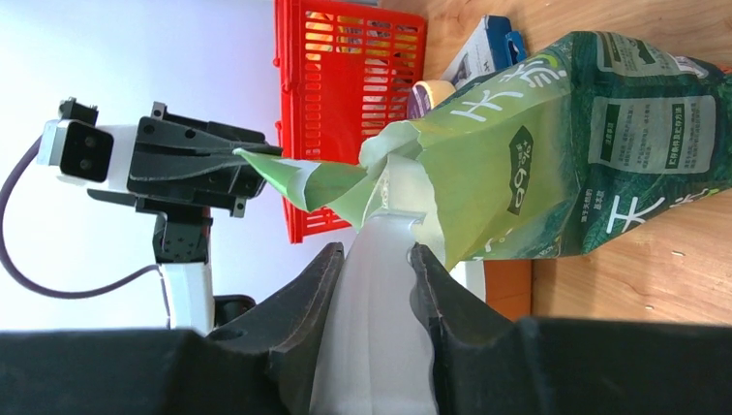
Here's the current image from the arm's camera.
farther one between point (314, 230) and point (511, 402)	Point (314, 230)
point (470, 125) z-depth	18.5 cm
point (596, 14) z-depth	35.4 cm
range to point (442, 54)	66.1 cm
more distant: point (402, 168) or point (189, 77)	Point (189, 77)
